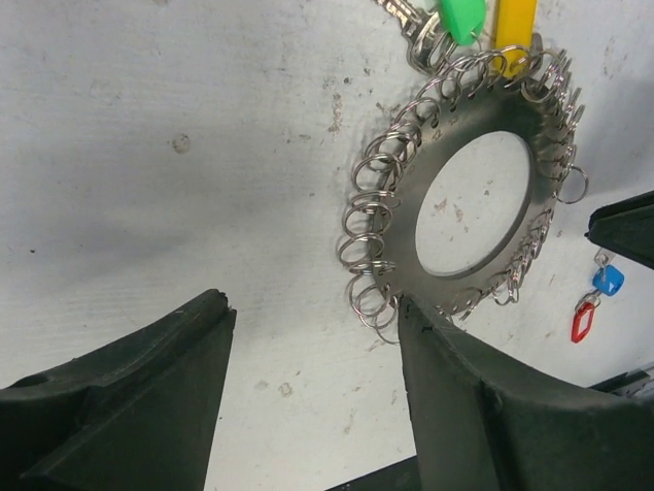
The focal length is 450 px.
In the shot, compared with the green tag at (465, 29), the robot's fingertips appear lower.
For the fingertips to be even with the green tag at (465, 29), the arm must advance 10.3 centimetres.
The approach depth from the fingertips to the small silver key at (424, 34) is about 10.1 centimetres.
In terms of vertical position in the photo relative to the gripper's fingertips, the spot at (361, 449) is further down.
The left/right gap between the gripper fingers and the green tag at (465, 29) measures 6.0 centimetres to the right.
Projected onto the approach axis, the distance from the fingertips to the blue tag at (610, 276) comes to 13.7 centimetres.
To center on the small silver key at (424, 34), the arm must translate right.
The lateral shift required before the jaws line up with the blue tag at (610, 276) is 24.0 centimetres to the right.
